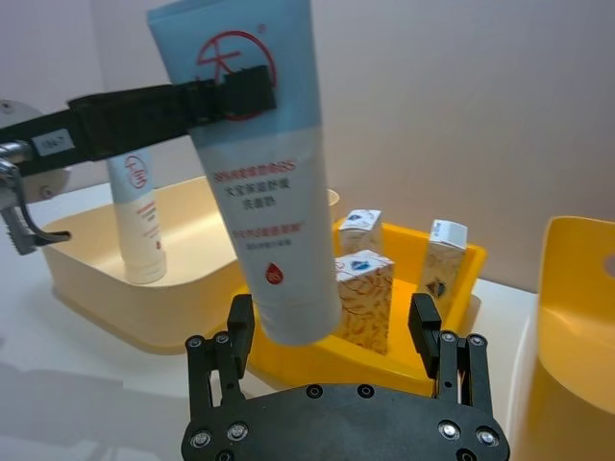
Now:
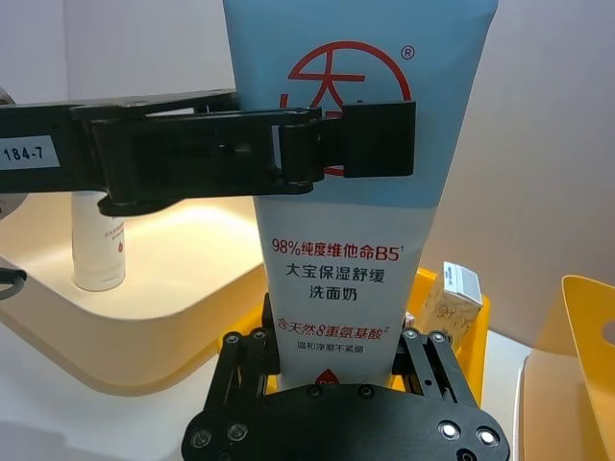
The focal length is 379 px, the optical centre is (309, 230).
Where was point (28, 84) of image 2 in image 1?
hidden
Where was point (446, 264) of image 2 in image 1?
[436, 221]
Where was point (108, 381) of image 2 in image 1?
[151, 343]
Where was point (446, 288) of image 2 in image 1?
[431, 239]
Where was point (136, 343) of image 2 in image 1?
[167, 306]
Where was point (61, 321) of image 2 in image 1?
[111, 297]
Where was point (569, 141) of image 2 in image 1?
[542, 91]
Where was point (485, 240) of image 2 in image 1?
[483, 199]
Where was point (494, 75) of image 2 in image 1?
[461, 44]
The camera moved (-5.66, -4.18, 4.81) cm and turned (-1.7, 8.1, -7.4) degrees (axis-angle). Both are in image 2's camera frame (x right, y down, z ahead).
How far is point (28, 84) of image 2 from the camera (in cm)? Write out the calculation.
In image 1: hidden, so can't triangulate
Estimated depth ≈ 66.7 cm
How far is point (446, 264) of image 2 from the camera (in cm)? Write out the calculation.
In image 1: (436, 221)
Lens distortion: small
With the camera's turn undone = (436, 221) rotated by (1.7, -8.1, 7.4) degrees = (380, 223)
Parallax in x = 380 - 446 = -66 px
Pixels from centre = 380 - 309 = 71 px
Depth = (focal length × move right - pixels from centre × move ahead) / parallax = (379 × (-5.66) - 71 × 4.81) / (-66) = (-2145.14 - 341.51) / (-66) = -2486.65 / (-66) = 37.7 cm
